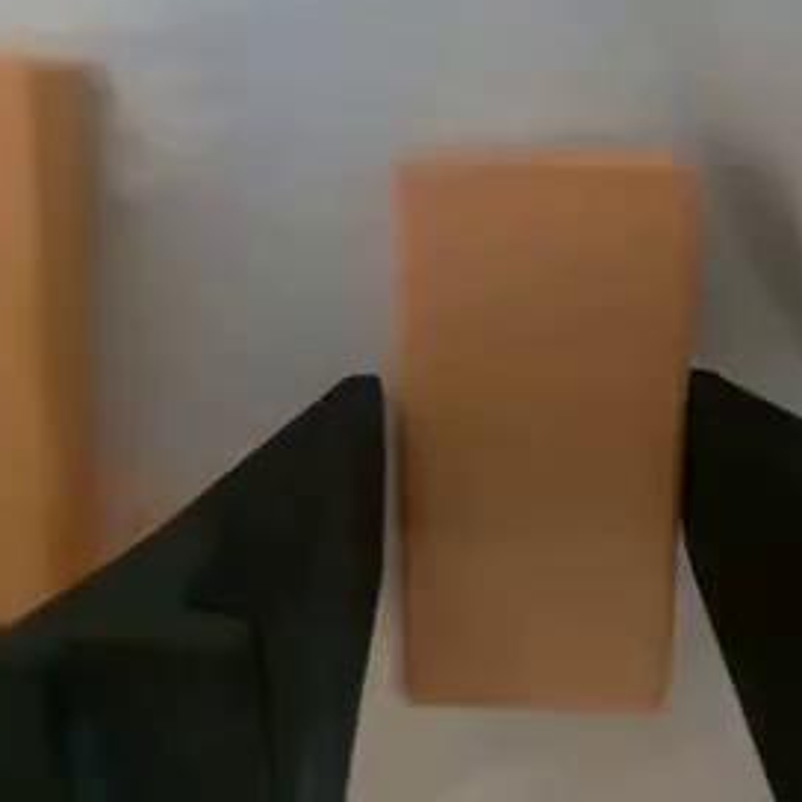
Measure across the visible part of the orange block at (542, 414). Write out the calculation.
Physical span ≈ 6.2 cm
Edge pixels: (534, 708), (551, 151)
Span in pixels = sqrt((551 - 534)^2 + (708 - 151)^2) = 557 px
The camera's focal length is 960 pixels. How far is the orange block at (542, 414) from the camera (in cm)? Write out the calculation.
Depth = focal length * physical span / span in pixels = 960 * 6.2 / 557 = 10.7 cm
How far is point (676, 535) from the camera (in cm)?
10.4
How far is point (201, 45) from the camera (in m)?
0.116
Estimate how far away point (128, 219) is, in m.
0.120
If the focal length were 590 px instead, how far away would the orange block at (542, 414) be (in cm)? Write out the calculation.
Depth = focal length * physical span / span in pixels = 590 * 6.2 / 557 = 6.6 cm
